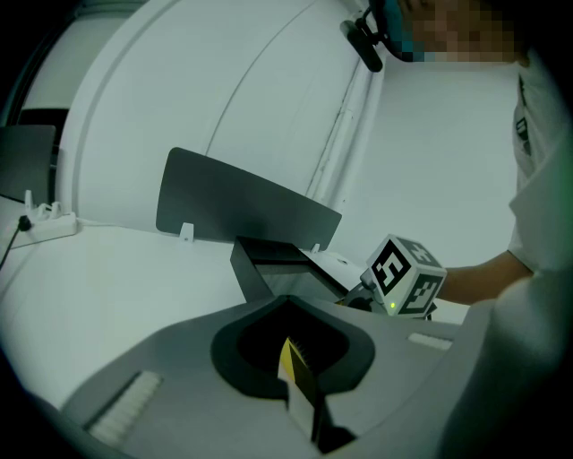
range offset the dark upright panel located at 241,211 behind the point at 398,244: 29.4 cm
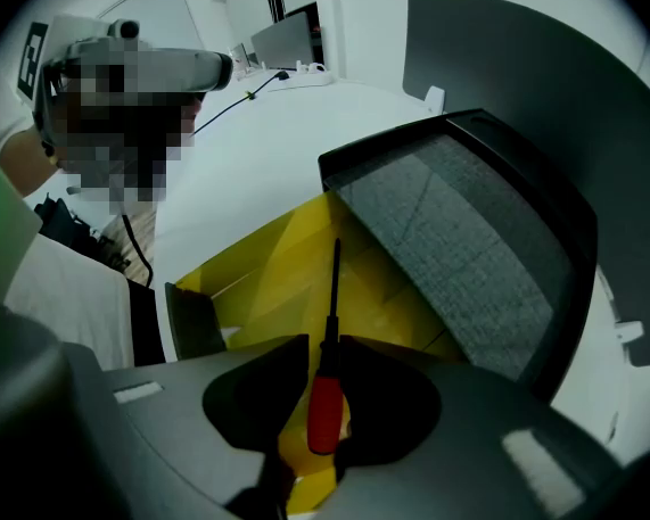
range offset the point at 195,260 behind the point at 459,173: 7.3 cm
